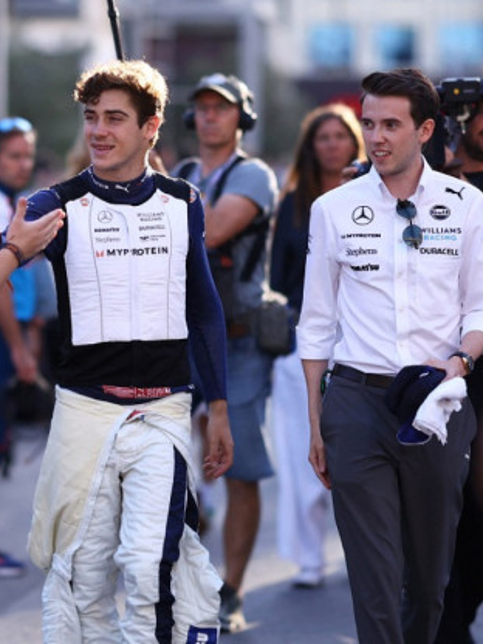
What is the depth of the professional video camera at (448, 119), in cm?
1234.4
